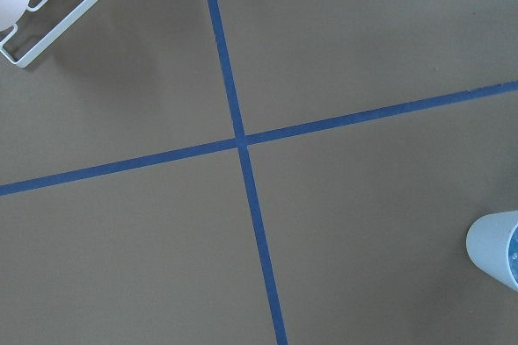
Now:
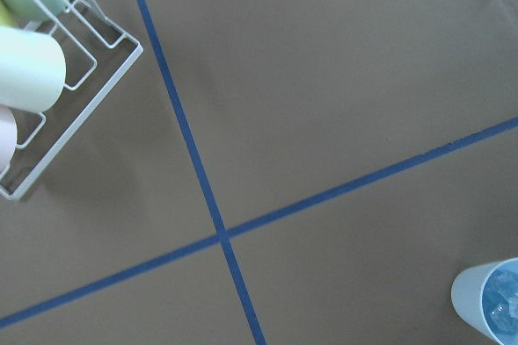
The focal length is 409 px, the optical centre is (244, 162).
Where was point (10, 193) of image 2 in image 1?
[15, 60]
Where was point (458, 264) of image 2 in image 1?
[480, 208]
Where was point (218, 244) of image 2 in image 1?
[235, 148]
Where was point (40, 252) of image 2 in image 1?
[44, 129]
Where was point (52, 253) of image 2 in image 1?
[56, 131]
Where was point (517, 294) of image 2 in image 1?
out of view
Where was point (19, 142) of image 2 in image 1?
[31, 5]
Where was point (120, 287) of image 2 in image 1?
[126, 178]
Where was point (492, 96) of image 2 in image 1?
out of view
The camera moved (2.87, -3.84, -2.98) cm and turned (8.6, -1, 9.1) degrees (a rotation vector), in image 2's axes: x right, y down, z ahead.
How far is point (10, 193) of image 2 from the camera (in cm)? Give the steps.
In image 1: (15, 60)
Lens distortion: small
Without the rotation = (15, 60) rotated by (-8.6, 1, -9.1) degrees = (20, 159)
Parallax in y = 159 - 193 = -34 px
Pixels from centre = 159 - 162 = -3 px
Depth = (focal length * move down - pixels from centre * move ahead) / parallax = (409 * (-3.84) - (-3) * (-2.98)) / (-34) = (-1570.56 - 8.94) / (-34) = -1579.5 / (-34) = 46.5 cm
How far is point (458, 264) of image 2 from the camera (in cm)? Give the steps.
In image 1: (480, 208)
Lens distortion: small
Without the rotation = (480, 208) rotated by (-8.6, 1, -9.1) degrees = (504, 232)
Parallax in x = 504 - 458 = 46 px
Pixels from centre = 504 - 244 = 260 px
Depth = (focal length * move right - pixels from centre * move ahead) / parallax = (409 * 2.87 - 260 * (-2.98)) / 46 = (1173.83 - (-774.8)) / 46 = 1948.63 / 46 = 42.4 cm
